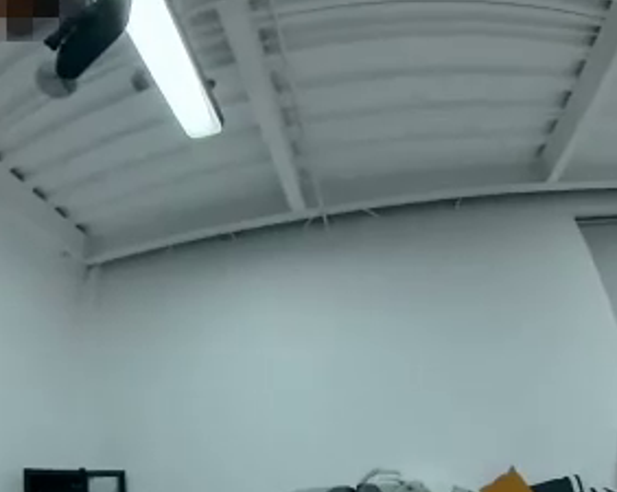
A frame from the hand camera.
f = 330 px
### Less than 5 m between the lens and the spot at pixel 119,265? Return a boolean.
True

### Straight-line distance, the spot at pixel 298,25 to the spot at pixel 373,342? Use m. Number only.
1.94

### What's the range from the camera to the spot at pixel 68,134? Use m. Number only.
1.92

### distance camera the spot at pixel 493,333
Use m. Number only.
2.03

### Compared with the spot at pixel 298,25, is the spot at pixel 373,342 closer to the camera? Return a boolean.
False

